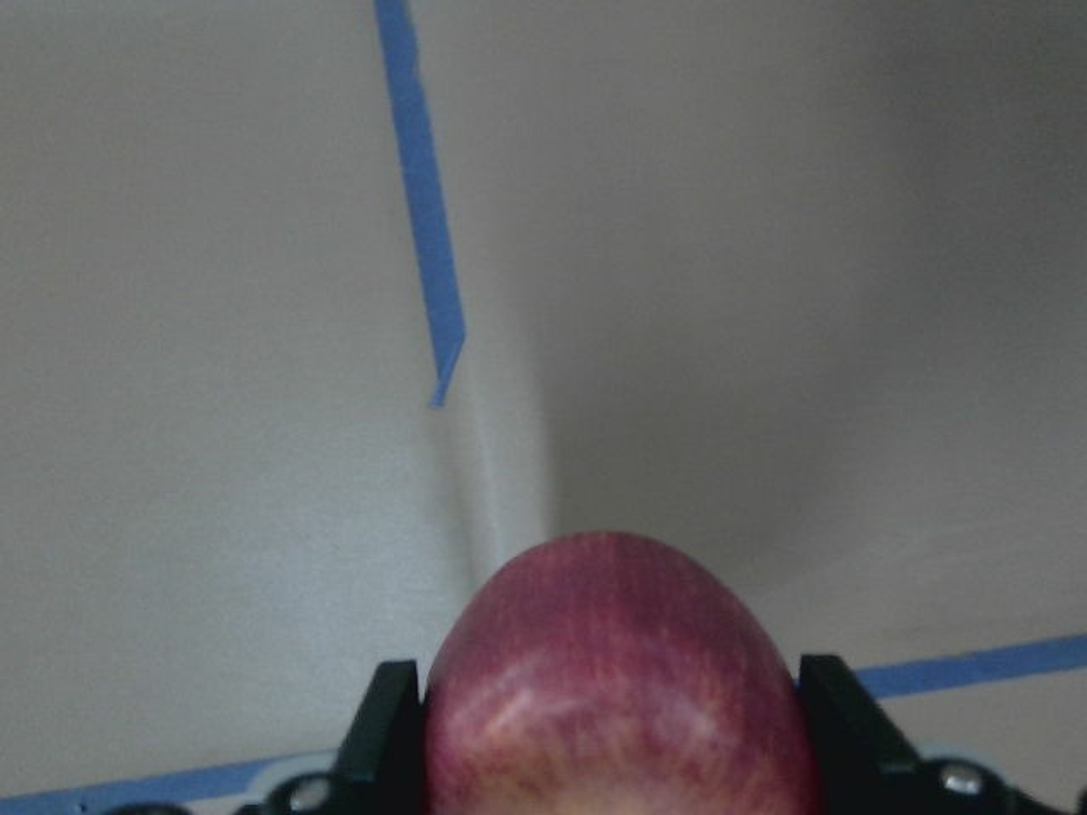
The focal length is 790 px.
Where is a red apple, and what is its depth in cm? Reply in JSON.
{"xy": [605, 683], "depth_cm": 12.5}
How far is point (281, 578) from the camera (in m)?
0.230
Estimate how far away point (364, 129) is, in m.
0.216
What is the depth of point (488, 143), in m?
0.215
